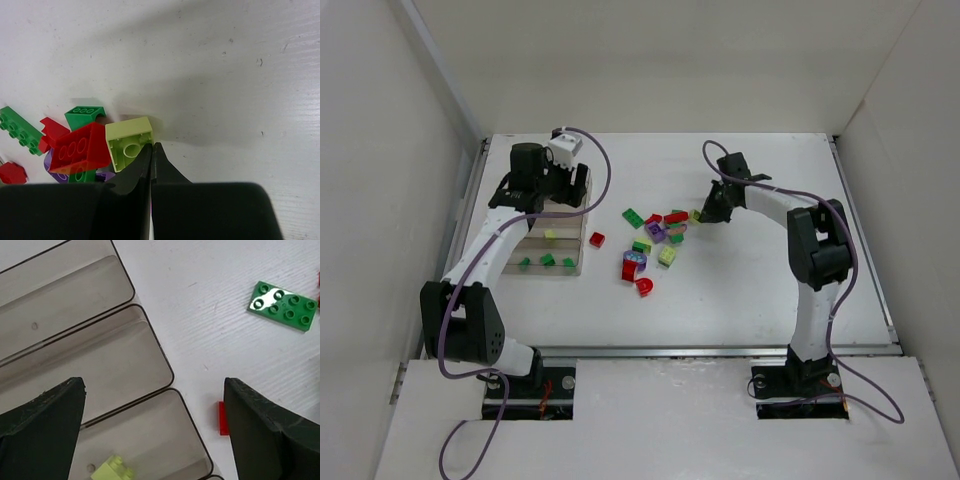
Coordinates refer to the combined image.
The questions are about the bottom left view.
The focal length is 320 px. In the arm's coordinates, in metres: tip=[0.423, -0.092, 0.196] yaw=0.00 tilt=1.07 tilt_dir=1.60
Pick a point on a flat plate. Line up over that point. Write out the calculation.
Flat plate: pixel (282, 307)
Where the gripper would land: (169, 396)
Offset right in the picture ~ 0.114 m
Offset up in the picture ~ 0.087 m
Picture right, in the arm's axes = (cos(yaw), sin(yaw)) = (cos(0.00), sin(0.00)) = (1.000, 0.000)
Picture up, in the arm's axes = (-sin(yaw), cos(yaw)) = (0.000, 1.000)
Move = offset right * picture right + offset up * picture up = 0.114 * (1.000, 0.000) + 0.087 * (0.000, 1.000) = (0.114, 0.087) m
New position = tip + move = (0.423, -0.092) + (0.114, 0.087) = (0.537, -0.005) m
Distance to move = sqrt(0.114**2 + 0.087**2) = 0.143 m
Lined up to begin with (within 0.02 m)? 0.143 >= 0.02, so no
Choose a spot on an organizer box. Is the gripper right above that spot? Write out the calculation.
Organizer box: pixel (46, 324)
Where the gripper would land: (169, 396)
Offset right in the picture ~ -0.131 m
Offset up in the picture ~ 0.077 m
Picture right, in the arm's axes = (cos(yaw), sin(yaw)) = (cos(0.00), sin(0.00)) = (1.000, 0.000)
Picture up, in the arm's axes = (-sin(yaw), cos(yaw)) = (0.000, 1.000)
Move = offset right * picture right + offset up * picture up = -0.131 * (1.000, 0.000) + 0.077 * (0.000, 1.000) = (-0.131, 0.077) m
New position = tip + move = (0.423, -0.092) + (-0.131, 0.077) = (0.292, -0.015) m
Distance to move = sqrt((-0.131)**2 + 0.077**2) = 0.152 m
Lined up (within 0.02 m)? 0.152 >= 0.02, so no
